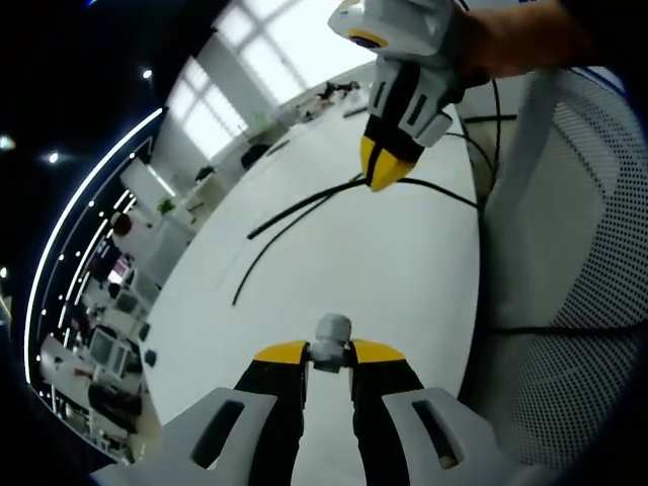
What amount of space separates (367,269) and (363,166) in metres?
0.17

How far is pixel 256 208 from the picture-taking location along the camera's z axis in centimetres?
71.5

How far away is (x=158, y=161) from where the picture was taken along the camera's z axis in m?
3.87

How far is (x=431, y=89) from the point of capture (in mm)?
103

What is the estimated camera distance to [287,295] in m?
0.37

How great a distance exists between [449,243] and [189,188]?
545.9cm

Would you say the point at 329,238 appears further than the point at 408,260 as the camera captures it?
Yes

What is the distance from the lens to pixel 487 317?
182 mm

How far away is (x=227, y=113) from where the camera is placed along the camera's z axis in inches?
100.21

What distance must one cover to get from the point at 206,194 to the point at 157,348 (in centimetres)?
356.4

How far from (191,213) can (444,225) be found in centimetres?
535.5

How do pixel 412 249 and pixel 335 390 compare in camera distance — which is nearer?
pixel 335 390

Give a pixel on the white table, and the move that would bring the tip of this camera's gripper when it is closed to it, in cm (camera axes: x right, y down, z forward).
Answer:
(405, 254), offset (10.8, -4.4, 17.9)

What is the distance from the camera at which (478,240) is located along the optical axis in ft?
0.79

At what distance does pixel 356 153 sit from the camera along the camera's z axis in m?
0.59

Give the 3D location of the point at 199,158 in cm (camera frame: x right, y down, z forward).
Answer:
(-252.9, -170.6, 344.8)

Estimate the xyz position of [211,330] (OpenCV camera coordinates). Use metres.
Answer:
(-0.270, 0.199, 0.414)

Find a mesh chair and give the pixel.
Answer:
(587, 254)

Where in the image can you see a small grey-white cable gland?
(333,337)

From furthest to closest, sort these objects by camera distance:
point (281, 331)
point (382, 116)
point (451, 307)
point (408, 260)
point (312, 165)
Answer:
1. point (312, 165)
2. point (281, 331)
3. point (408, 260)
4. point (451, 307)
5. point (382, 116)
